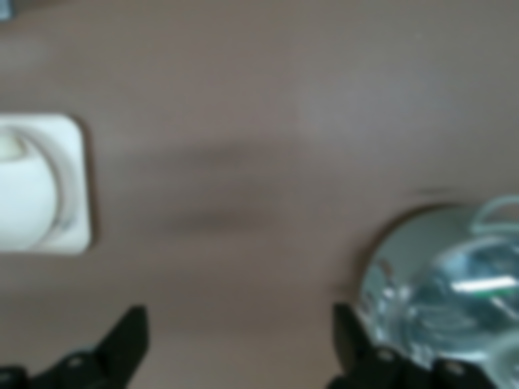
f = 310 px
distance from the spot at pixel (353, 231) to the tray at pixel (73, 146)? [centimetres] That's roughly 44.5 cm.
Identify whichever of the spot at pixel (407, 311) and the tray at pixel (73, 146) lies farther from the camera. The more distant is the tray at pixel (73, 146).
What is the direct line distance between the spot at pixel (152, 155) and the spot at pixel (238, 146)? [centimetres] Best guess: 13.1 cm.
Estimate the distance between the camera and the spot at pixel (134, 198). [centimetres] Close to 48.7 cm.
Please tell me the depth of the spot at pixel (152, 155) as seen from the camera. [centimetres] 46.9 cm.
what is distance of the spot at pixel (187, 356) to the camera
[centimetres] Looks like 52.9 cm.
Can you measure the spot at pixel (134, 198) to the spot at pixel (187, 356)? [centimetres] Approximately 28.1 cm.
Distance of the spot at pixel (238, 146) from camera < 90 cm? Yes
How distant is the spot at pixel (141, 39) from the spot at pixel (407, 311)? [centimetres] ~49.6 cm
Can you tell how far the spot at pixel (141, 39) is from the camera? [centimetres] Roughly 43.9 cm.
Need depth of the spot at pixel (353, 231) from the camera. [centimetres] Depth: 45.5 cm.
